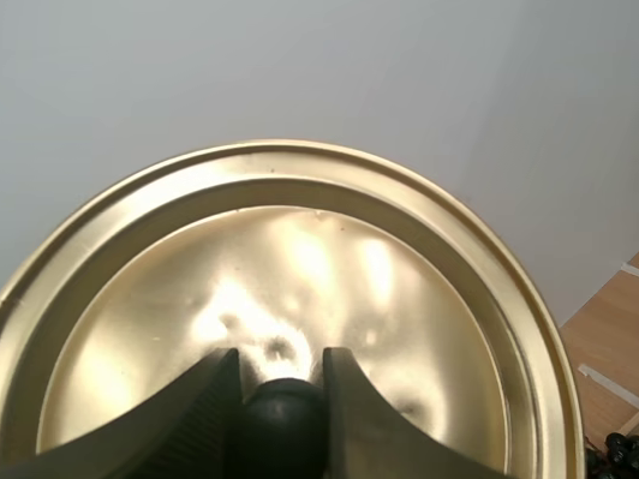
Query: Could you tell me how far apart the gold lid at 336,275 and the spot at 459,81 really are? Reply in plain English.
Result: Looks like 347 millimeters.
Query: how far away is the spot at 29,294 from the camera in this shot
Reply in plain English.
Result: 133 millimeters.
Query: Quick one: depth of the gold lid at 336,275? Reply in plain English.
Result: Close to 145 millimeters.
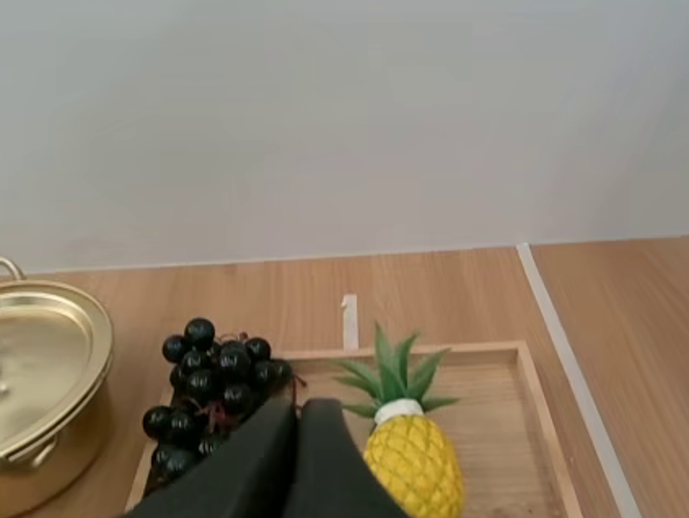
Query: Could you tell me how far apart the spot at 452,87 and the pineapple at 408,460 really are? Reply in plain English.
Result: Looks like 300 millimeters.
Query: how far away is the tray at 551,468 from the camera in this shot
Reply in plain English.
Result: 378 millimeters.
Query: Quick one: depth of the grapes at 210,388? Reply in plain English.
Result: Close to 411 millimeters.
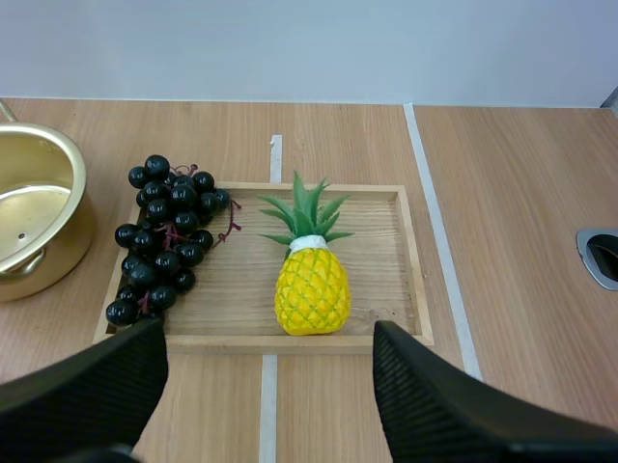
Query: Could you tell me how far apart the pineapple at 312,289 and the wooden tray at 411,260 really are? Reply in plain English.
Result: Looks like 109 millimeters.
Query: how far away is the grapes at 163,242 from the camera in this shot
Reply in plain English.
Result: 319 millimeters.
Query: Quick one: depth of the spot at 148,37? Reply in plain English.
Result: Close to 395 millimeters.
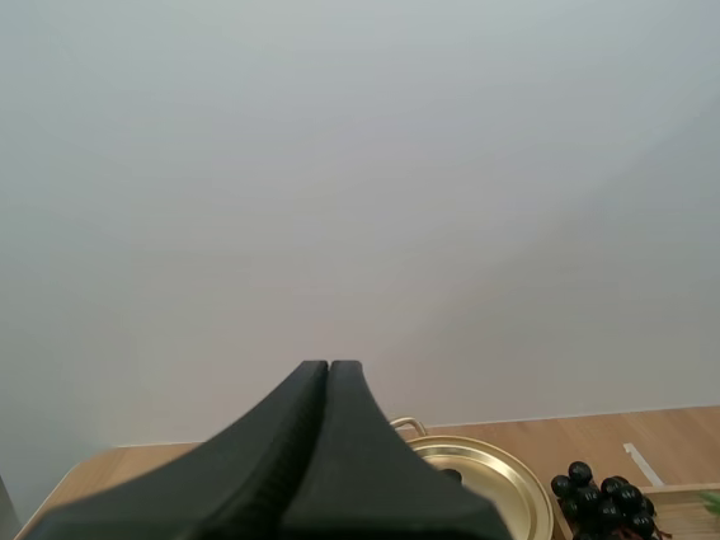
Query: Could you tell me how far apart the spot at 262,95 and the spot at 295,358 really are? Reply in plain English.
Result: Looks like 303 millimeters.
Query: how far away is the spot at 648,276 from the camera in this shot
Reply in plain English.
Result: 564 millimeters.
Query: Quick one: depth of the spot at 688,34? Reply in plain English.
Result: Close to 470 millimeters.
